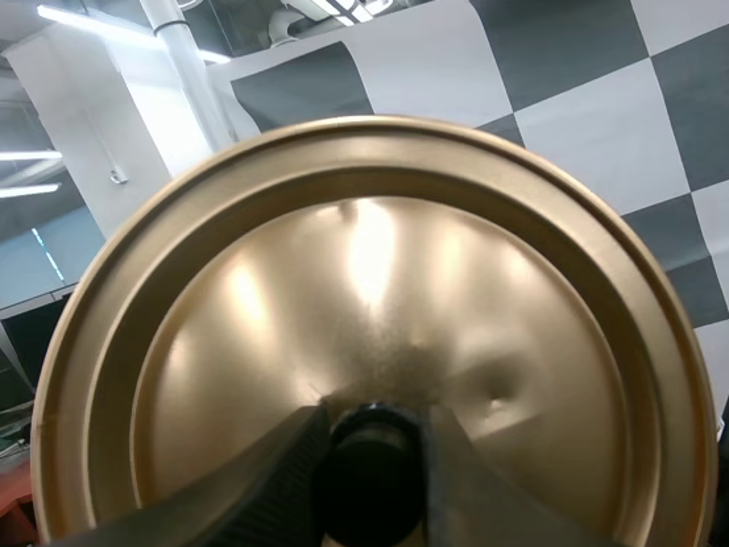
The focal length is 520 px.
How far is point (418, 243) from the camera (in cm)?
15.0
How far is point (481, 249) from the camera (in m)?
0.151
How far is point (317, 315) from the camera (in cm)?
14.7
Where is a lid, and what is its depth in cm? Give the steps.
Position in the image: (347, 264)
Edges: (64, 312), (704, 377)
Apparent span = sqrt((704 - 64)^2 + (377 - 312)^2) = 643 px
Real span ≈ 17.9 cm
Distance = focal length * real span / apparent span = 520 * 17.9 / 643 = 14.5 cm
